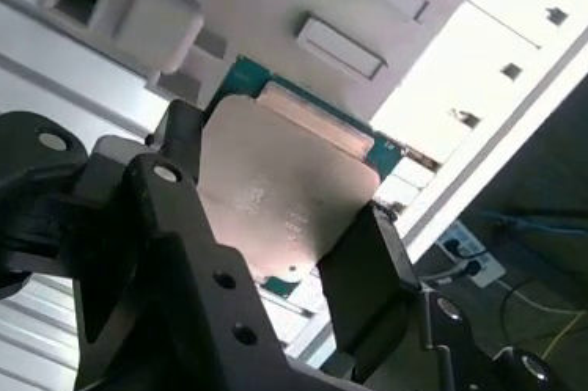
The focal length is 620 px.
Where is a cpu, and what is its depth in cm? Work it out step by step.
Position in the image: (286, 186)
Edges: (206, 120), (343, 232)
Size in pixels = √((343 − 206)² + (232 − 120)²) = 177 px
Actual size ≈ 4.3 cm
Depth = focal length × actual size / size in pixels = 620 × 4.3 / 177 = 15.1 cm
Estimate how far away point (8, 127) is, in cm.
10.0
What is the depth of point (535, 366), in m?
0.11
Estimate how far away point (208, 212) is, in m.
0.15
